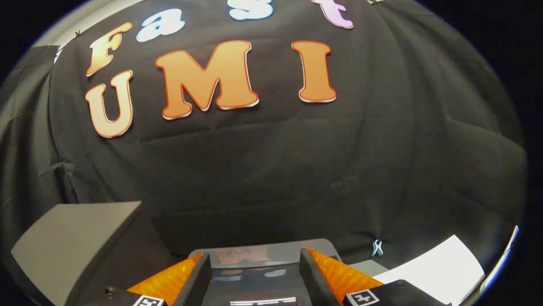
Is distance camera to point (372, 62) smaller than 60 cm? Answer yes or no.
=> no
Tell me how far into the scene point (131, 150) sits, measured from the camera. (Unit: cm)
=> 65.4
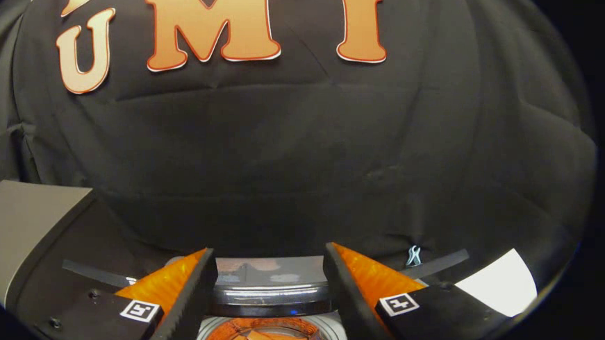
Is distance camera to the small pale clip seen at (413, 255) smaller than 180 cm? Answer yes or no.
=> yes
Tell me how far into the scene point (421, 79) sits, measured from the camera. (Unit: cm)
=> 65.9
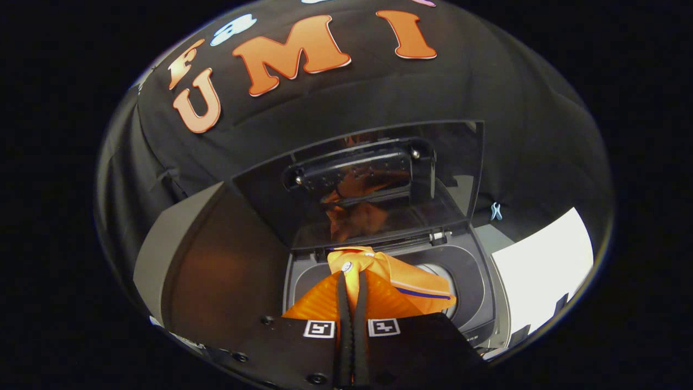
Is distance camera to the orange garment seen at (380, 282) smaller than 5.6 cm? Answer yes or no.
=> no
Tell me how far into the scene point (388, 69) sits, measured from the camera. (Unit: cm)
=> 45.3
